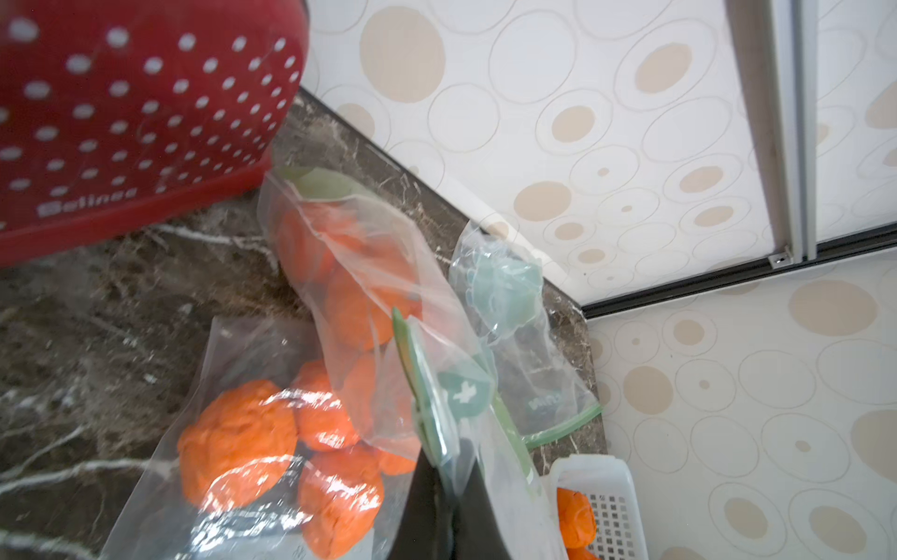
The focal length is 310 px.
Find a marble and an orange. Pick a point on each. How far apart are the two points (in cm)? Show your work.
Marble: at (110, 308), depth ≈ 21.2 cm
Orange: at (238, 446), depth ≈ 19.4 cm
Gap in the image plane ≈ 12.7 cm
Depth gap = 21.2 - 19.4 = 1.8 cm
Total distance = √(gap in the image plane² + depth gap²) = √(12.7² + 1.8²) = 12.8 cm
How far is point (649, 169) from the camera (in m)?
0.512
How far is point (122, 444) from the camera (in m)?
0.199
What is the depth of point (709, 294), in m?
0.730
